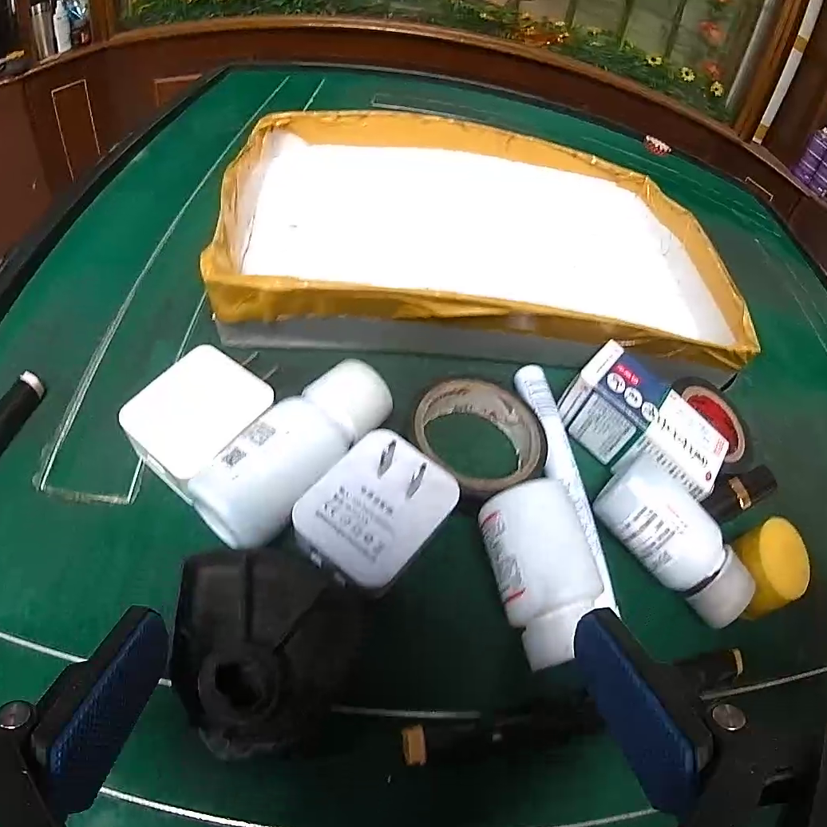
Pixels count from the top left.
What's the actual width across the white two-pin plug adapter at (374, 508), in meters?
That'd be about 0.050 meters.
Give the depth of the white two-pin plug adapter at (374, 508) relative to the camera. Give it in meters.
Roughly 0.154 meters from the viewpoint.
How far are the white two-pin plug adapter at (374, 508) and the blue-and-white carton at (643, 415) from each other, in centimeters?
It comes to 11.7 centimeters.
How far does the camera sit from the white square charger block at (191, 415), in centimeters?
About 16.4 centimeters.
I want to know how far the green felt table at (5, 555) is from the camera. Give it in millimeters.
Roughly 156 millimeters.
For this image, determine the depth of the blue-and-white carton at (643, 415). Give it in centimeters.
Roughly 17.6 centimeters.
